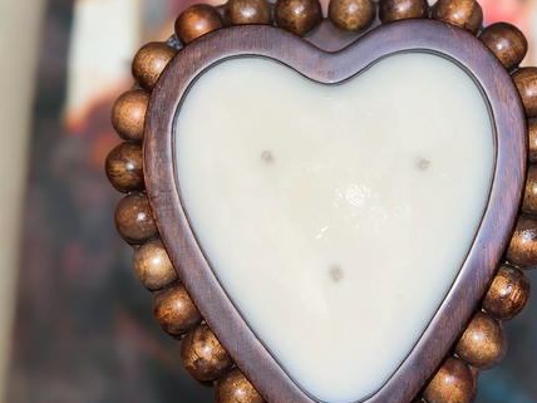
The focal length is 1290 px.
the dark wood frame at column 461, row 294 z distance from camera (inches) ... 16.6
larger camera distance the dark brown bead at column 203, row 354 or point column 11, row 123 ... point column 11, row 123
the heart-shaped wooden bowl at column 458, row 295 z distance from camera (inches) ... 16.6
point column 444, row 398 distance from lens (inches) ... 16.5
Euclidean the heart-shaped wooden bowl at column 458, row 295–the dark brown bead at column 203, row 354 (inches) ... 3.4
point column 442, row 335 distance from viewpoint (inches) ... 16.6
